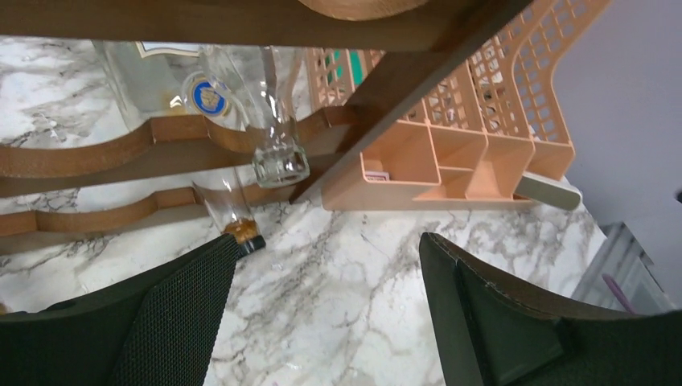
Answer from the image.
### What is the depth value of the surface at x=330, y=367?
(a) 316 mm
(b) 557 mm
a

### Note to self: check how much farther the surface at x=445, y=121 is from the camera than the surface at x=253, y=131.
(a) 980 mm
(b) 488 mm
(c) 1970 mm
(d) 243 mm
d

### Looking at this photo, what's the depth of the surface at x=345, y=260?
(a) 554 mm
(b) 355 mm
b

